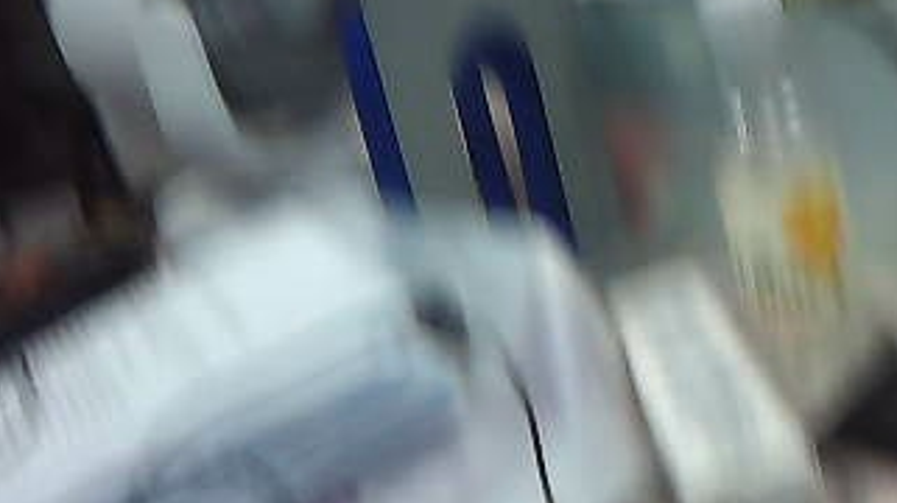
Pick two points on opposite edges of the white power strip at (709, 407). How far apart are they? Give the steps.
Physical size ≈ 5.7 cm
Edge pixels: (652, 429), (770, 385)
Size in the image = √((770 - 652)² + (429 - 385)²) = 126 px
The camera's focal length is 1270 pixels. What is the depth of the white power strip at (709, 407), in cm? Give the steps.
Distance = focal length × physical size / size in the image = 1270 × 5.7 / 126 = 57.5 cm
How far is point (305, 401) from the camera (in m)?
0.581
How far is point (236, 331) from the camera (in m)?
0.662
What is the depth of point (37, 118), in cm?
114.1
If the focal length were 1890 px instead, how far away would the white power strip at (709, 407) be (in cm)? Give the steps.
Distance = focal length × physical size / size in the image = 1890 × 5.7 / 126 = 85.5 cm
